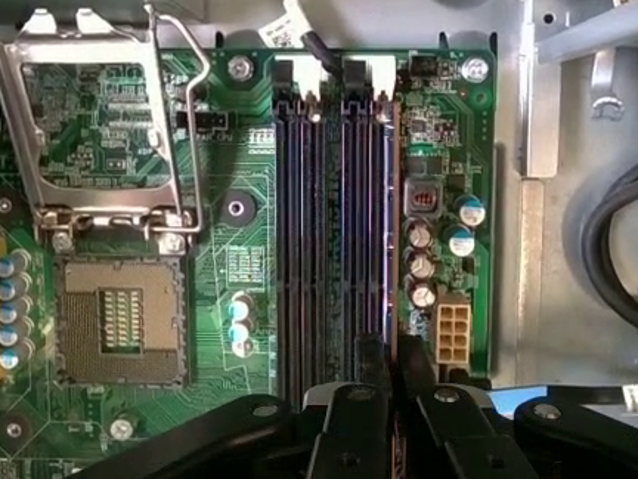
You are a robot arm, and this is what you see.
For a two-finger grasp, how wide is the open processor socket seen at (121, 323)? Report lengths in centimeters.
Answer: 4 centimeters
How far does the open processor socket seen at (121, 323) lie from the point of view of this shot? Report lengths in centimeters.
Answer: 19 centimeters
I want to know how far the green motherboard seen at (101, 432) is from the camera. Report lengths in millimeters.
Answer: 192 millimeters
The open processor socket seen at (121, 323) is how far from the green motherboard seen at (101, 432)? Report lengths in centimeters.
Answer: 4 centimeters
